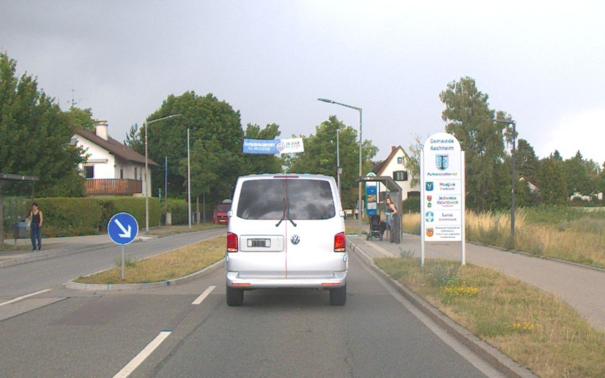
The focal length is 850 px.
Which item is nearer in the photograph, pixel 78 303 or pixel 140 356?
pixel 140 356

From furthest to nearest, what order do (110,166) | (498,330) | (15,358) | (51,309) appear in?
(110,166) > (51,309) > (498,330) > (15,358)

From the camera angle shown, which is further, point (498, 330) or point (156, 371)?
point (498, 330)

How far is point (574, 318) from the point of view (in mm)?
10398

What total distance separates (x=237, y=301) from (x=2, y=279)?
8.59 metres

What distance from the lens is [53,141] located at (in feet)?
105

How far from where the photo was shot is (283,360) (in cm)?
833

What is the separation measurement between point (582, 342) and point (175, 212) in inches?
2639

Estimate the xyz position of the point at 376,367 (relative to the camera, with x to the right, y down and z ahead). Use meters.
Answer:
(0.71, 1.63, 8.11)

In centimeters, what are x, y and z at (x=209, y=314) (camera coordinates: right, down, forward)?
(-133, 170, 1204)

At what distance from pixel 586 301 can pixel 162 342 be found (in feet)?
21.4

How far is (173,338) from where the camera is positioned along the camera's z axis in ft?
32.1

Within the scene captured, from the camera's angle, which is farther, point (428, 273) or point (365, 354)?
point (428, 273)

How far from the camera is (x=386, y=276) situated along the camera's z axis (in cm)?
1815

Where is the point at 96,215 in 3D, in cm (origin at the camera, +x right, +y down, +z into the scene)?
(-1165, 145, 4796)

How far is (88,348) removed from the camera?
9.13m

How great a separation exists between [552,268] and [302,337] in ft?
35.8

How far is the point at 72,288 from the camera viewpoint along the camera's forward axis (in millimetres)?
15865

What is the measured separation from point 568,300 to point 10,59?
27360mm

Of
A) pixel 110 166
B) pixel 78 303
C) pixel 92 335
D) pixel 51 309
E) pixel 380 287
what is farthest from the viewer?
pixel 110 166

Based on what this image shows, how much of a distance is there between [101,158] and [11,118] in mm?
44417

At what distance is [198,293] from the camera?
14696 millimetres

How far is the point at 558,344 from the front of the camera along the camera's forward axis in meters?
8.43
